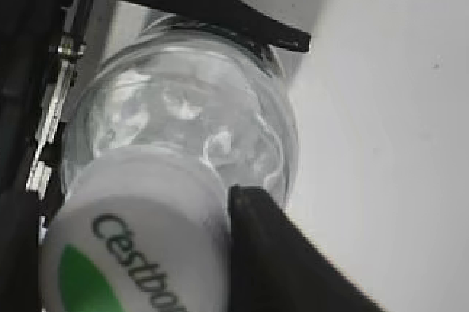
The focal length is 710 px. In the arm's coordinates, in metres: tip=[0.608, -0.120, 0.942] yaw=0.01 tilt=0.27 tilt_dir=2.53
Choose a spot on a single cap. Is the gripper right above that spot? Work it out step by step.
Single cap: pixel (134, 274)
Spot straight below the gripper: (137, 247)
Error right in the image ≈ 0.001 m
Error up in the image ≈ -0.001 m
Image right, in the arm's axes = (cos(yaw), sin(yaw)) = (cos(0.01), sin(0.01)) = (1.000, 0.010)
Image up, in the arm's axes = (-sin(yaw), cos(yaw)) = (-0.010, 1.000)
Move = error right · image right + error up · image up = 0.001 · (1.000, 0.010) + (-0.001) · (-0.010, 1.000) = (0.001, -0.001) m
Goal = tip + move = (0.608, -0.120) + (0.001, -0.001) = (0.609, -0.121) m
Length of the move = √(0.001² + (-0.001)²) = 0.001 m
Lined up (within 0.02 m)? 0.001 < 0.02, so yes
